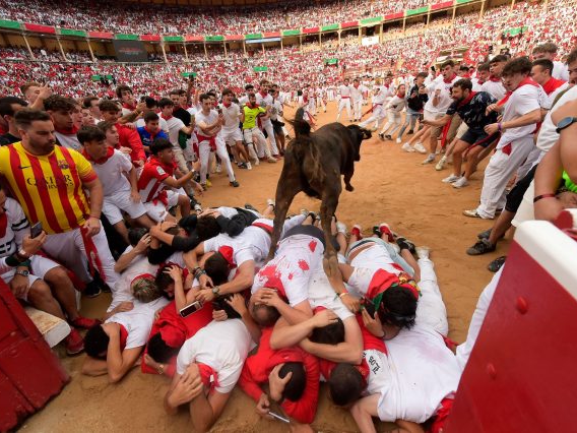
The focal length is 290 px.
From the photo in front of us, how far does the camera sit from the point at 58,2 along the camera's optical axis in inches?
1245

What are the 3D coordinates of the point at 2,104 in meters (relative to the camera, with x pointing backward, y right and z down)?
(-3.49, -3.60, -1.41)

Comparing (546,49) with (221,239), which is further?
(546,49)

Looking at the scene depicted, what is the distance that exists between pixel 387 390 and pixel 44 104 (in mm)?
4959

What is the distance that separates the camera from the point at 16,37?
26775mm

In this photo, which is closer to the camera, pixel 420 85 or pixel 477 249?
pixel 477 249

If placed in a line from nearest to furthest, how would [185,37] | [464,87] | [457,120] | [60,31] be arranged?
[464,87] < [457,120] < [60,31] < [185,37]

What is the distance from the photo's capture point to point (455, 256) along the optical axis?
3.89 metres

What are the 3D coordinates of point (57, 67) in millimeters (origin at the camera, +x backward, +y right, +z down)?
(-25526, -21117, -13583)

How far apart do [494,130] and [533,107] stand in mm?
483

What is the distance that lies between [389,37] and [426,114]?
1612 inches

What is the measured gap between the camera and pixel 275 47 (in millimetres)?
44701

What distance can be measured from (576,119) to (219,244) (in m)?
2.96

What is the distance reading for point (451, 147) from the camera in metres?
6.74

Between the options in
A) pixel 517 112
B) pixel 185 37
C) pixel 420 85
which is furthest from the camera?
pixel 185 37

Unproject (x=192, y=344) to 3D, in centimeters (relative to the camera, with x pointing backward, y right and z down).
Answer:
(-236, -80, 106)

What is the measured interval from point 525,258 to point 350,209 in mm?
4818

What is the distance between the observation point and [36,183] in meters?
2.85

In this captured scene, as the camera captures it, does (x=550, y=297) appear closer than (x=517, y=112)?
Yes

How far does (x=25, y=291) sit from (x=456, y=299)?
14.5 feet

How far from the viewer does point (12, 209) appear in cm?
278

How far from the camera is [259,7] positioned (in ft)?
149

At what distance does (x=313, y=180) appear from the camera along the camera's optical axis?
294 centimetres
